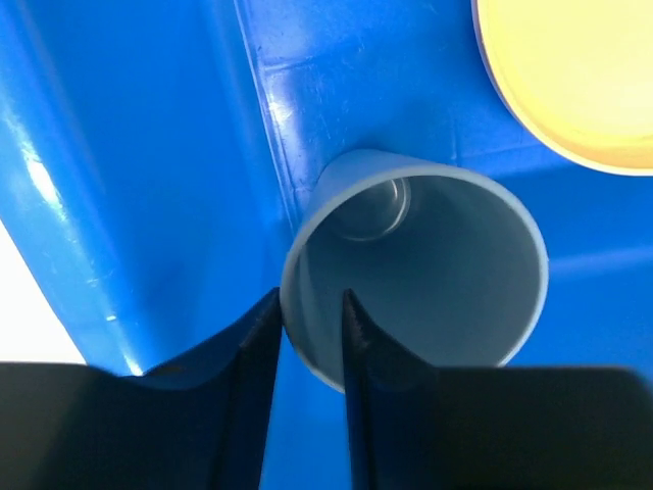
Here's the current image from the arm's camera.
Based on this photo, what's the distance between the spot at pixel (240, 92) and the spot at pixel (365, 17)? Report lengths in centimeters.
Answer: 7.7cm
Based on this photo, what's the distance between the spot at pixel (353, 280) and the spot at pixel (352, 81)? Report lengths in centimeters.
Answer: 11.1cm
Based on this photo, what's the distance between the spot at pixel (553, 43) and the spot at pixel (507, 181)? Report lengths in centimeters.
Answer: 7.8cm
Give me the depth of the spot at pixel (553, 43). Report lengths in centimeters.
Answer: 19.8cm
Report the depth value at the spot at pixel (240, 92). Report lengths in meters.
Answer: 0.219m
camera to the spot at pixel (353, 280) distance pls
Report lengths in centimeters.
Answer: 22.1cm
